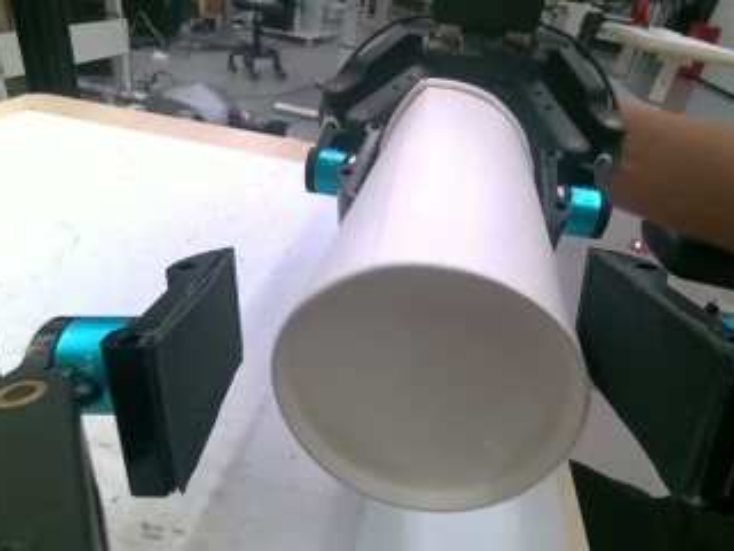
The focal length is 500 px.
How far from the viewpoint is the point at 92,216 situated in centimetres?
35.8

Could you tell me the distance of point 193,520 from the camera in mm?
189

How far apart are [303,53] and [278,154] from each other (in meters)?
3.814

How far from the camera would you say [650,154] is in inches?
11.87

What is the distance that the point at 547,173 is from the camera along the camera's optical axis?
0.534 feet

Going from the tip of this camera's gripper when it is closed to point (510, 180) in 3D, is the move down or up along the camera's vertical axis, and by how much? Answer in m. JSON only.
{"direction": "up", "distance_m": 0.028}

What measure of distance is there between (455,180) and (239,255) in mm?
272

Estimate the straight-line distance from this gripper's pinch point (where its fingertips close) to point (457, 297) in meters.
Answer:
0.041

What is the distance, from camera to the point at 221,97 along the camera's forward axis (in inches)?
77.13

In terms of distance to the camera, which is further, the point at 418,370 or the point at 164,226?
the point at 164,226

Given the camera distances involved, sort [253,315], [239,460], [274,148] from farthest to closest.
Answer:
[274,148] > [253,315] > [239,460]

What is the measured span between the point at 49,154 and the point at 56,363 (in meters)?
0.445

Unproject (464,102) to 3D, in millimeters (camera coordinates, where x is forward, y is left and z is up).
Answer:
(167, -33, 58)

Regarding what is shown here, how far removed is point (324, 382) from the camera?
0.264 ft

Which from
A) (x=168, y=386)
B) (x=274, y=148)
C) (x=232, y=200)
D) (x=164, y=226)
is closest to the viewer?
(x=168, y=386)

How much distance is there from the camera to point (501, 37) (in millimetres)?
198

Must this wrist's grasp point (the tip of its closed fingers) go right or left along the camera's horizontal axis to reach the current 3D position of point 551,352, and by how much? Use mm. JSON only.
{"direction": "right", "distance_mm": 18}

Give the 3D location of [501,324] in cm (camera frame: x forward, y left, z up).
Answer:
(7.3, -2.0, -0.7)

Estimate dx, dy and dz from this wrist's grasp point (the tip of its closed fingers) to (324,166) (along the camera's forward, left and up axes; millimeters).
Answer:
(54, 23, 44)

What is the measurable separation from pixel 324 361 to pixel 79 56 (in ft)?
8.439

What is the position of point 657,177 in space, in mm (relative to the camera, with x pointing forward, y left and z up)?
(305, -179, 60)

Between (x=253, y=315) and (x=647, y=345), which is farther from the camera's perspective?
(x=253, y=315)

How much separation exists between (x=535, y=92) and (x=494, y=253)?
5.54 inches

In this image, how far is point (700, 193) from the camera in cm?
30.2

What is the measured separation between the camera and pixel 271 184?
0.449m

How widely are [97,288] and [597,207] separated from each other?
0.891ft

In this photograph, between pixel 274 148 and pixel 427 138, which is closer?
pixel 427 138
